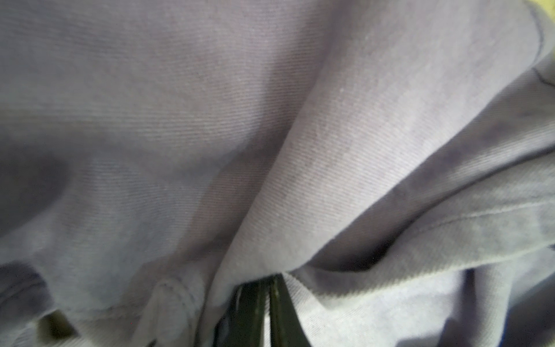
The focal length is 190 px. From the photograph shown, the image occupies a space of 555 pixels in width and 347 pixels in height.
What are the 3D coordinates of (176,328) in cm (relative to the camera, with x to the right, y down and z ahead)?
(-3.3, 5.4, 7.0)

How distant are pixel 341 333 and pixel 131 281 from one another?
117mm

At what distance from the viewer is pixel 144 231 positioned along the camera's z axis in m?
0.08

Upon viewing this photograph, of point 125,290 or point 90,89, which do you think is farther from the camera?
point 125,290

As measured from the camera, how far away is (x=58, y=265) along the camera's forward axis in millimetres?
74

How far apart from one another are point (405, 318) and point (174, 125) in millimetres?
162

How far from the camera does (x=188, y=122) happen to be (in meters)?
0.07

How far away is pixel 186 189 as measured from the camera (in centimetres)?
8.6

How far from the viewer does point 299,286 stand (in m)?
0.10

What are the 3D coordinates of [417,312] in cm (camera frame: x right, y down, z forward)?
(9.2, 8.3, 11.9)

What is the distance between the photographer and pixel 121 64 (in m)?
0.06

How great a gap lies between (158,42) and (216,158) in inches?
1.67

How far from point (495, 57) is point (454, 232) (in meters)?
0.06

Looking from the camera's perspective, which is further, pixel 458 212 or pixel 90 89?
pixel 458 212

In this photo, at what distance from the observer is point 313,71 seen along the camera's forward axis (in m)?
0.08

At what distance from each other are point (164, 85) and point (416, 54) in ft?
0.28

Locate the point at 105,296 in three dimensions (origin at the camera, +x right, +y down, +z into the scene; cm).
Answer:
(-6.8, 5.0, 8.1)

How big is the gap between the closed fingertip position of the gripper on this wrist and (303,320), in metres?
0.04

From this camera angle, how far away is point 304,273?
96mm

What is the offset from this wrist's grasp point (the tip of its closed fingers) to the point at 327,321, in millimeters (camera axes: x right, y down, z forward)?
(36, 33, 19)

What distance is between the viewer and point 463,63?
0.07m

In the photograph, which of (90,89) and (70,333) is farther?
(70,333)

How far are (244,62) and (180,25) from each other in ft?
0.08

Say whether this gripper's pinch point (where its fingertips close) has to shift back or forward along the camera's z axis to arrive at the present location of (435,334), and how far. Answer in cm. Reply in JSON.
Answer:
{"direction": "forward", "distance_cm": 2.9}

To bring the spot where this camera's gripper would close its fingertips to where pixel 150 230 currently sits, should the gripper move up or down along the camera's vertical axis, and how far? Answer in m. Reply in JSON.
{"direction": "up", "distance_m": 0.026}
